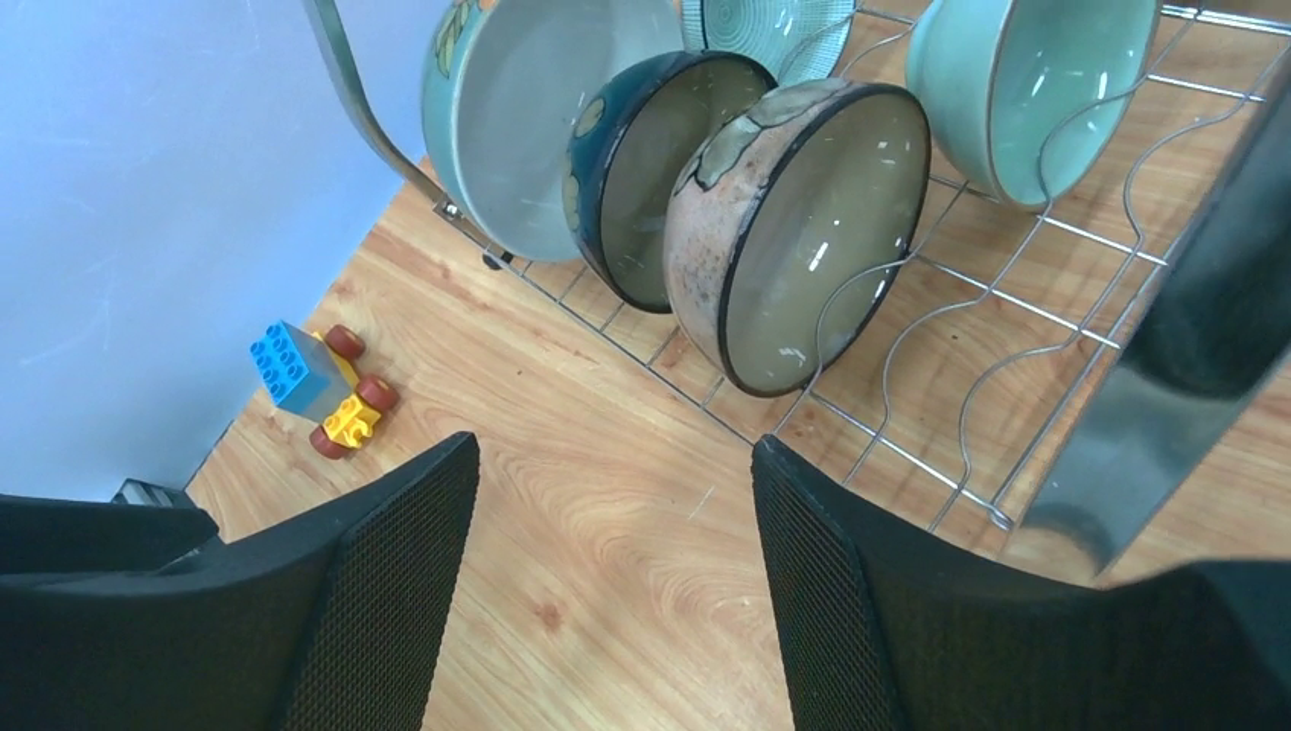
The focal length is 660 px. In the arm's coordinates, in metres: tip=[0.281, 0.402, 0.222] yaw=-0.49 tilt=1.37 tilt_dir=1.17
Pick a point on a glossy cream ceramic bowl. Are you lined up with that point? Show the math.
Glossy cream ceramic bowl: pixel (795, 206)
Where the gripper would land, going straight down: (801, 583)
Gap right in the picture: about 0.035 m
Gap up in the picture: about 0.143 m
Picture right, in the arm's axes = (cos(yaw), sin(yaw)) = (cos(-0.49), sin(-0.49)) = (0.882, -0.471)
Picture up, in the arm's axes = (-sin(yaw), cos(yaw)) = (0.471, 0.882)
Move = gap right * picture right + gap up * picture up = 0.035 * (0.882, -0.471) + 0.143 * (0.471, 0.882) = (0.098, 0.110) m
Goal = tip + move = (0.281, 0.402) + (0.098, 0.110) = (0.379, 0.512) m
Length of the move = sqrt(0.098^2 + 0.110^2) = 0.147 m
Lined up (within 0.02 m)? 0.147 >= 0.02, so no
